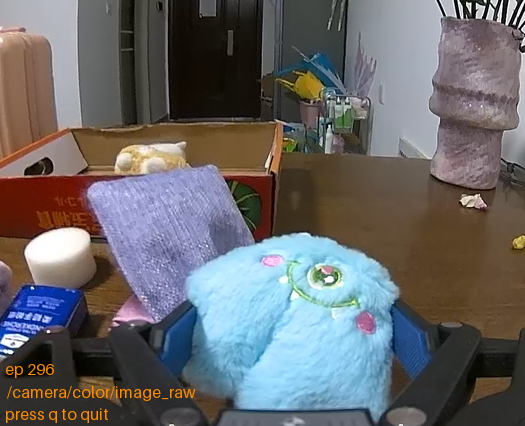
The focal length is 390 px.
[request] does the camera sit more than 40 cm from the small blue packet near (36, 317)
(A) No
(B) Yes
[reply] (A) No
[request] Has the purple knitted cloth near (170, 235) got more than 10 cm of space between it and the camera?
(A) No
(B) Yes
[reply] (B) Yes
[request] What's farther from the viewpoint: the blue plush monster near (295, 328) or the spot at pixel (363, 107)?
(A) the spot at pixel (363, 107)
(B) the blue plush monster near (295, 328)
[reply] (A) the spot at pixel (363, 107)
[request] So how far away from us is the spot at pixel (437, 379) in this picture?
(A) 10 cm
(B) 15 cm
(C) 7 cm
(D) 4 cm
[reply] (C) 7 cm
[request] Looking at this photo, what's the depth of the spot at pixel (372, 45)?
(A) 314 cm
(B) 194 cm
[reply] (B) 194 cm
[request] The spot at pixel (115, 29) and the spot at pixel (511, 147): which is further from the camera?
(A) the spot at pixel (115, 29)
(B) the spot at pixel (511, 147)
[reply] (A) the spot at pixel (115, 29)
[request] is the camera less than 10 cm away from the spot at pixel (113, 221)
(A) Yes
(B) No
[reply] (B) No
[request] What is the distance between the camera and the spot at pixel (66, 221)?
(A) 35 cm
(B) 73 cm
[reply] (A) 35 cm
